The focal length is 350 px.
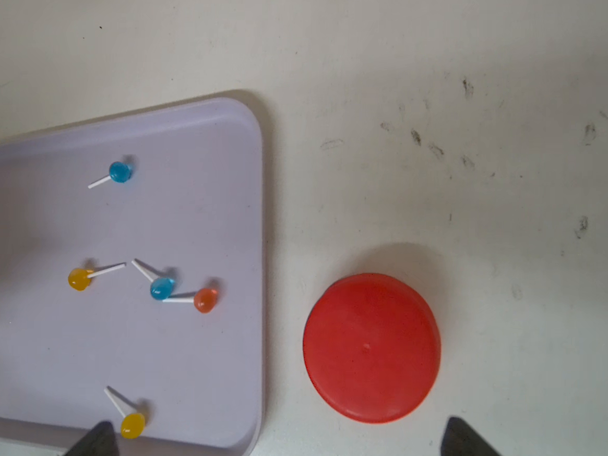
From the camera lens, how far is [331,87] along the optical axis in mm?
236

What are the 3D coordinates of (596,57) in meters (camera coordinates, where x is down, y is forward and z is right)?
(-0.083, 0.204, 0.152)

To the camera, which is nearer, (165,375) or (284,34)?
(165,375)

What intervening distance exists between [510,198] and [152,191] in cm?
22.7

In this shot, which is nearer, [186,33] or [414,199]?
[414,199]

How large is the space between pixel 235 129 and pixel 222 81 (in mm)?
40

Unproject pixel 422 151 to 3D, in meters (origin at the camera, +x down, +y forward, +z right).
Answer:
(-0.041, 0.215, 0.068)

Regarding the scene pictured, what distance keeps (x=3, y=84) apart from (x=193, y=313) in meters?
0.298

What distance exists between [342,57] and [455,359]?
0.184 meters

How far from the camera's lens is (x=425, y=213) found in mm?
208

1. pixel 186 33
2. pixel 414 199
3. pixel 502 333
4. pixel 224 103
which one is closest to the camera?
pixel 502 333

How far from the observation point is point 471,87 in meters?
0.215

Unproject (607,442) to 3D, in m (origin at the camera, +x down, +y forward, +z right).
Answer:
(0.092, 0.171, 0.138)

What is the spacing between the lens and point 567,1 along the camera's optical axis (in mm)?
213

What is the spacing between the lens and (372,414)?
16.9cm

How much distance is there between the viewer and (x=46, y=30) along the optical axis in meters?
0.316

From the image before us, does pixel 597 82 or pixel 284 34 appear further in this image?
pixel 284 34

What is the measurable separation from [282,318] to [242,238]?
55 millimetres

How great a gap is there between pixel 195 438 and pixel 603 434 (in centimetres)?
21.2

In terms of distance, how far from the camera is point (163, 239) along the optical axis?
241 millimetres

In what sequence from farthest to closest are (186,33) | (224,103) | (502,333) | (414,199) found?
(186,33) → (224,103) → (414,199) → (502,333)

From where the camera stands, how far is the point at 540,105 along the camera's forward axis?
0.205m

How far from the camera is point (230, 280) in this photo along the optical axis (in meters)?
0.225
